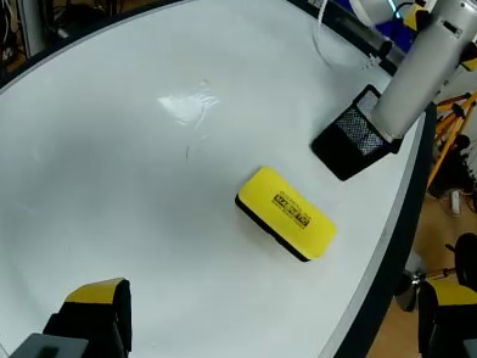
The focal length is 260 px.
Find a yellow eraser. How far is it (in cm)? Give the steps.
Position in the image: (273, 203)
Opposite edges: (248, 181), (325, 249)
Apparent span = √((325 − 248)² + (249 − 181)²) = 103 px
Physical span ≈ 10.9 cm
Depth = focal length × physical span ÷ apparent span = 260 × 10.9 ÷ 103 = 27.5 cm
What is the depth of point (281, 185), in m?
0.278
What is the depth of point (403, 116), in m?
0.252
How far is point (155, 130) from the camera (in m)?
0.283
